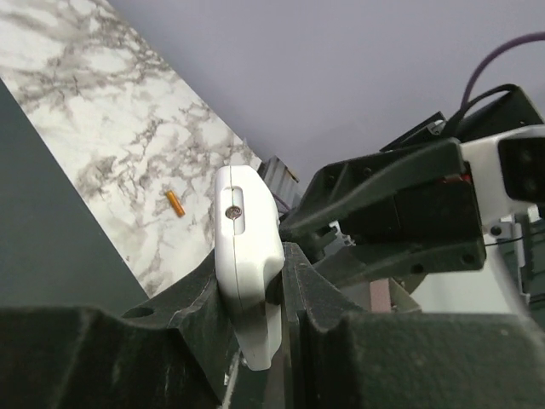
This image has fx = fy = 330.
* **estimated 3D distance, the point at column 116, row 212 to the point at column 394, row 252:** 0.354 metres
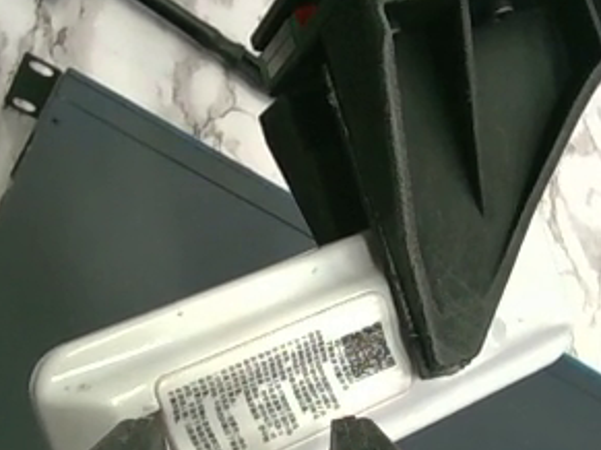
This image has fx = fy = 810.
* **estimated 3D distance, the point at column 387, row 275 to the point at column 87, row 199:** 0.231 metres
